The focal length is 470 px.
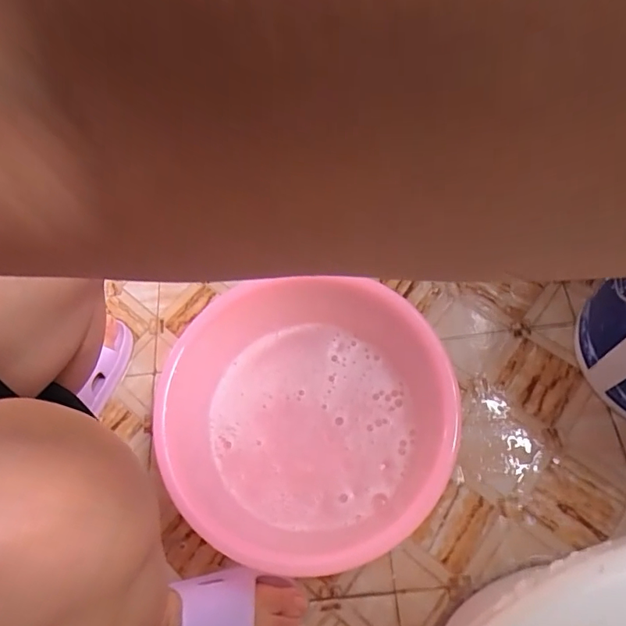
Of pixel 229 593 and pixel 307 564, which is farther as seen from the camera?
pixel 229 593

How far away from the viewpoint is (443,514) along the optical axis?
569 mm

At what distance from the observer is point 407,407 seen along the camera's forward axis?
60.5cm

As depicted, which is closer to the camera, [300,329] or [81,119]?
[81,119]

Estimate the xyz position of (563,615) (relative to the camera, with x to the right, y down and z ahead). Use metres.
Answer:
(0.107, 0.129, 0.199)

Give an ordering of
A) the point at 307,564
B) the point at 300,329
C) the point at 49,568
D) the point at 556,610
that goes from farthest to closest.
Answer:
the point at 300,329
the point at 307,564
the point at 556,610
the point at 49,568

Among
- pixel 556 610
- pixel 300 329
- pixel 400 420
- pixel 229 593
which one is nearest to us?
pixel 556 610

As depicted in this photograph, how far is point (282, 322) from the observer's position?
0.656 m

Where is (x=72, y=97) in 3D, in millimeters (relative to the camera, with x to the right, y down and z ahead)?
(-38, -34, 75)

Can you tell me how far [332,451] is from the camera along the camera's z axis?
59.2 centimetres

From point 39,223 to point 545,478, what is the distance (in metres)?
0.623

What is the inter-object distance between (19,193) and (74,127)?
0.018 m

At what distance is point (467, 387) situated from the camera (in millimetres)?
629

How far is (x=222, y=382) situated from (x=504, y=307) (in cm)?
40.9

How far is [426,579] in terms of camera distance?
531mm

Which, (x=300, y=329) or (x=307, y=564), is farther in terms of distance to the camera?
(x=300, y=329)

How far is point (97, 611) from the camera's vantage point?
0.661ft

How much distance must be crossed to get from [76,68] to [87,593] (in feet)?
0.668

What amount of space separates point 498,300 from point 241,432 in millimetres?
400

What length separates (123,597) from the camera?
0.215 m

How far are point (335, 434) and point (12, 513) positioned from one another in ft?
1.480

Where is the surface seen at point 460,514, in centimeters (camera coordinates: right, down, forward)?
(17.7, 24.3, 56.1)

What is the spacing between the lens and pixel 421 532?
21.95 inches
